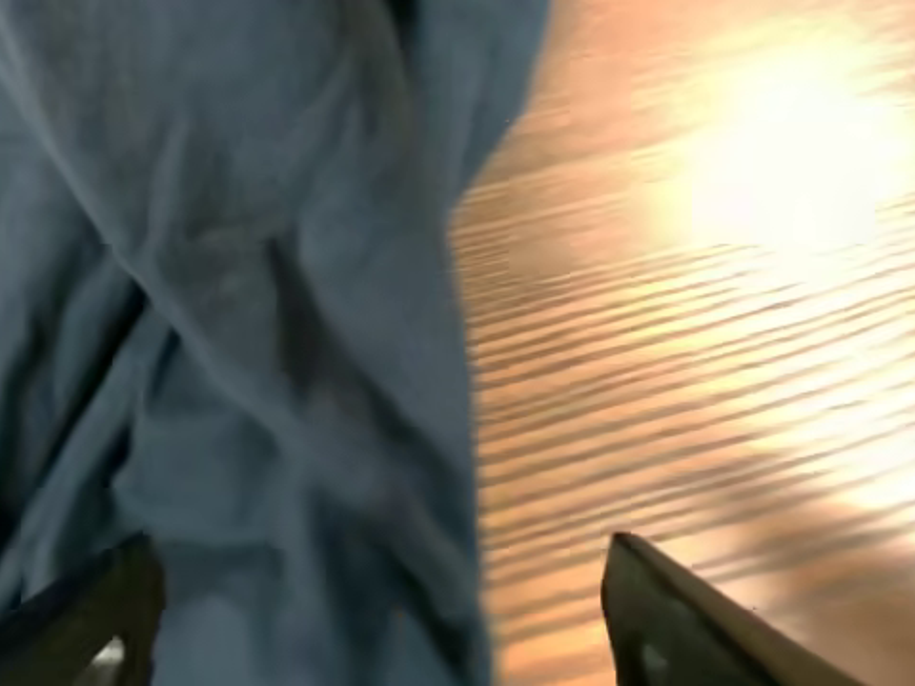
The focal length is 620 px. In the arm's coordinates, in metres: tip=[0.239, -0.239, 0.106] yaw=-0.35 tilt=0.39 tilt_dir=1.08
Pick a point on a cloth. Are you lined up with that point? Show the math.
Cloth: pixel (122, 330)
Going straight down, the gripper lands at: (364, 421)
Gap right in the picture ≈ -0.080 m
Gap up in the picture ≈ 0.029 m
Picture right, in the arm's axes = (cos(yaw), sin(yaw)) = (cos(-0.35), sin(-0.35)) = (0.939, -0.343)
Picture up, in the arm's axes = (-sin(yaw), cos(yaw)) = (0.343, 0.939)
Move = gap right × picture right + gap up × picture up = -0.080 × (0.939, -0.343) + 0.029 × (0.343, 0.939) = (-0.065, 0.055) m
New position = tip + move = (0.239, -0.239) + (-0.065, 0.055) = (0.174, -0.184) m
Distance to move = √((-0.065)² + 0.055²) = 0.085 m
Lined up (within 0.02 m)? 0.085 ≥ 0.02, so no
